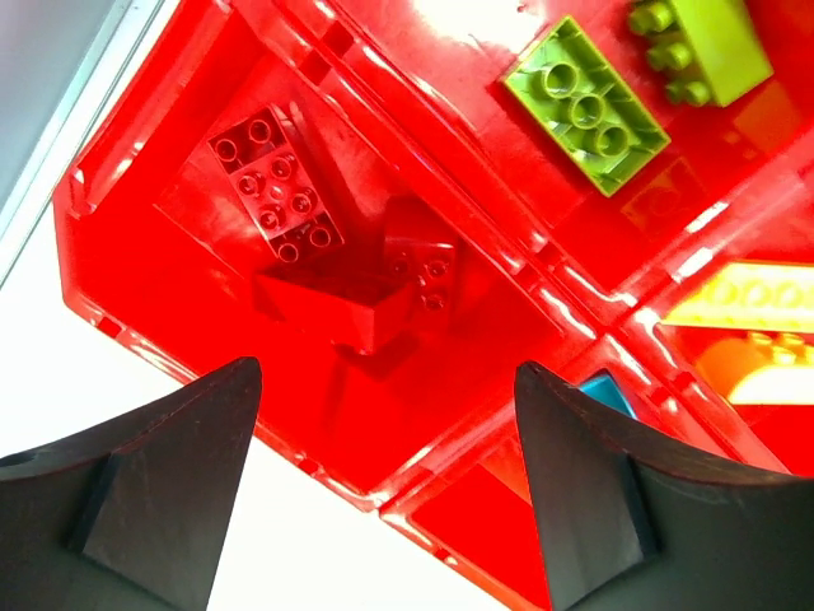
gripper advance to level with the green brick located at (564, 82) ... 10.7 cm
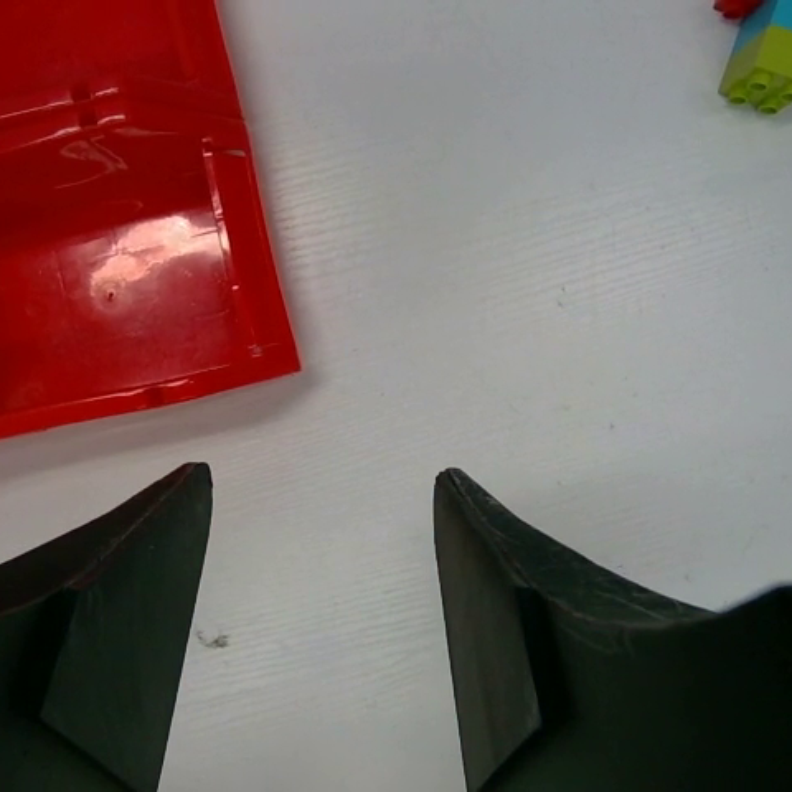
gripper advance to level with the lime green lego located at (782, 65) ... 21.9 cm
